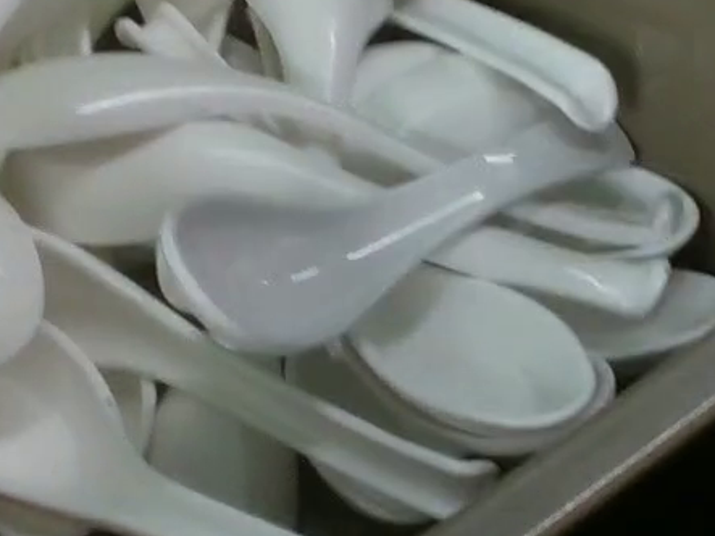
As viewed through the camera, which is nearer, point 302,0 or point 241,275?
point 241,275

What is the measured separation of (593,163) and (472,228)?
0.038 meters

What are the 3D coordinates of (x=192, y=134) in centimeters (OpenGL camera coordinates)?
(-3.6, 3.0, -33.4)

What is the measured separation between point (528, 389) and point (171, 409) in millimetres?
84

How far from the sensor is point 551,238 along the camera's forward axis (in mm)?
352

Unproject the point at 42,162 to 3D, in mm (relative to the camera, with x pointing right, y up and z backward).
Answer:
(-70, 23, -338)

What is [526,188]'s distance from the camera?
34.1cm

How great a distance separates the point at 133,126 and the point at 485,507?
0.127m

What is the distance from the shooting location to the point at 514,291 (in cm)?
33.2

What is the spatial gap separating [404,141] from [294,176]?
1.25 inches

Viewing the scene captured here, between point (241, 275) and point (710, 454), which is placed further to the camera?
point (710, 454)

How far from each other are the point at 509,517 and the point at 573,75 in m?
0.132

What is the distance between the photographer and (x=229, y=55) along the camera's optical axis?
1.284 feet

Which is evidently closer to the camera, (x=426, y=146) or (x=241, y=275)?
(x=241, y=275)

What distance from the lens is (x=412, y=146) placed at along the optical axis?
13.79 inches

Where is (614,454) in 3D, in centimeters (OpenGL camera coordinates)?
(4.7, -3.4, -26.2)

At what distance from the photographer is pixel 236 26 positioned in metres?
0.394

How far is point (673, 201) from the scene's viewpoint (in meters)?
0.358

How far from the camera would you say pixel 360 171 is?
1.148ft

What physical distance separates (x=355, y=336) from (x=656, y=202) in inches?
3.50

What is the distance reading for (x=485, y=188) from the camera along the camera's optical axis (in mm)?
337
